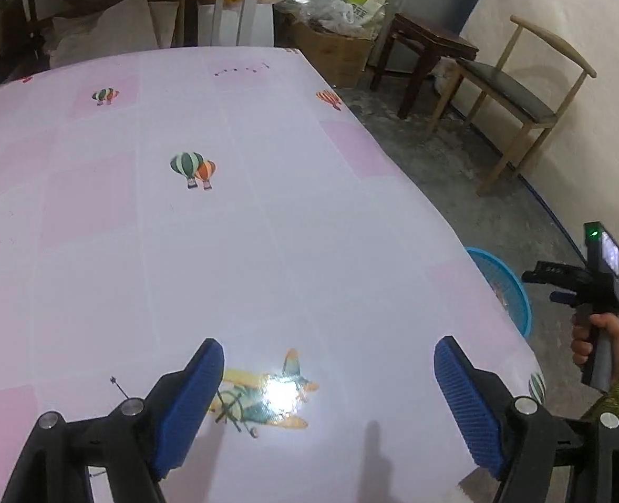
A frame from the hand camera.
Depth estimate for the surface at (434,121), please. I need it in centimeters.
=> Approximately 117.2 centimeters.
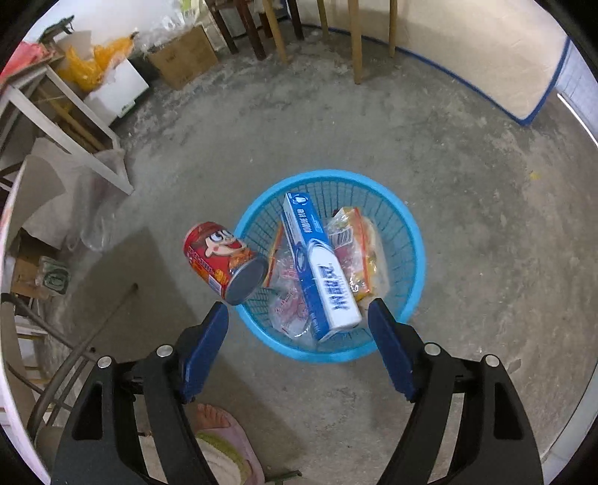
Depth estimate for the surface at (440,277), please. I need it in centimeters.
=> Approximately 41.4 centimeters.
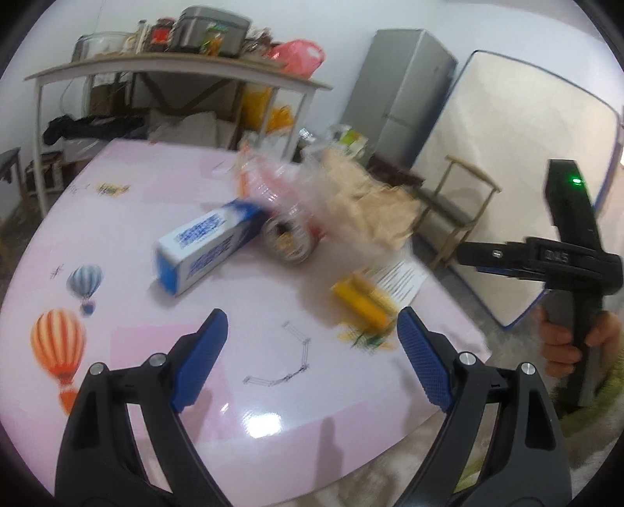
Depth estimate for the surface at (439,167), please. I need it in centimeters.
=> Approximately 161.3 centimeters.
